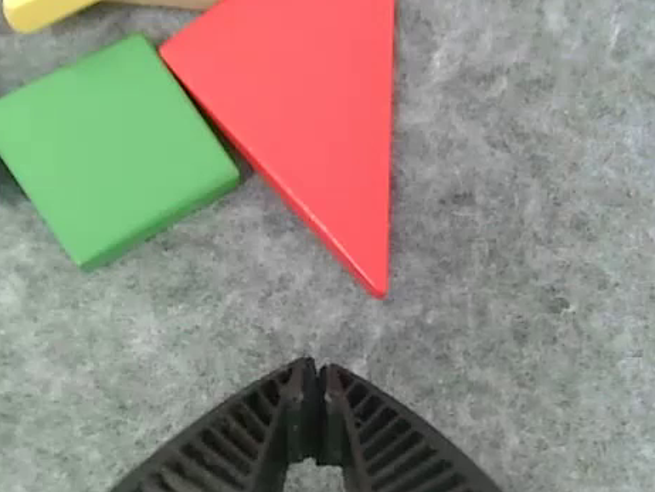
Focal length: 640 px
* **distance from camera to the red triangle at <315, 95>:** 13.4cm.
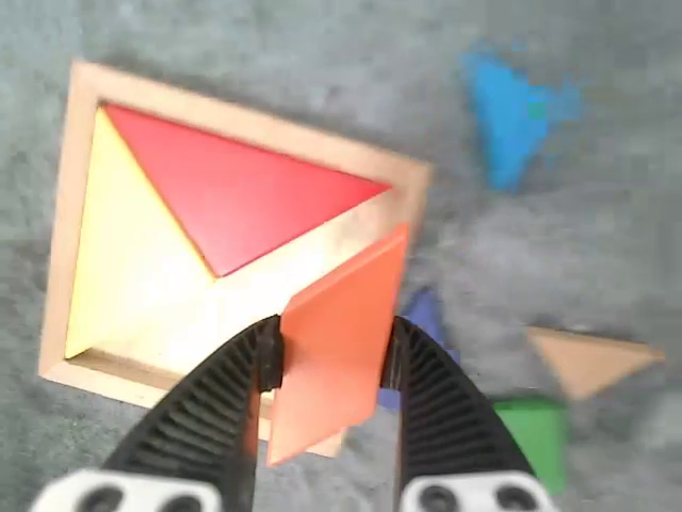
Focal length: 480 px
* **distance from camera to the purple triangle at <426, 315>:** 17.9cm.
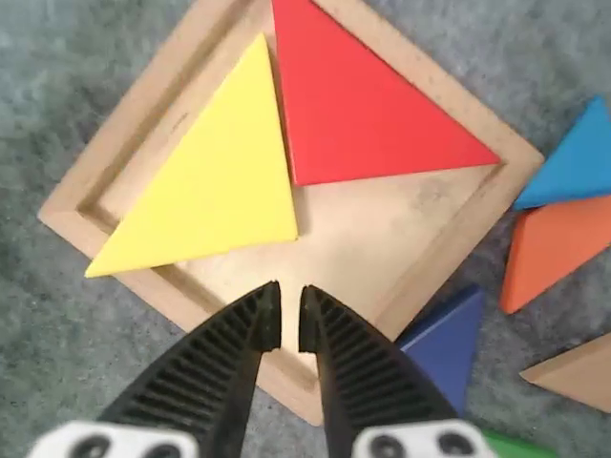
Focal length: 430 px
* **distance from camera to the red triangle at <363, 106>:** 14.2cm.
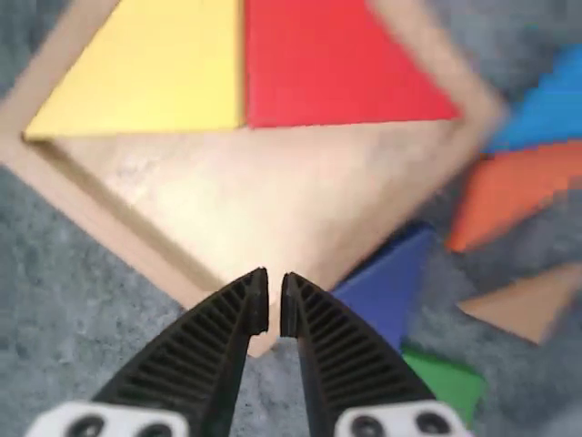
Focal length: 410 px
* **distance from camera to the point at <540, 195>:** 13.8cm.
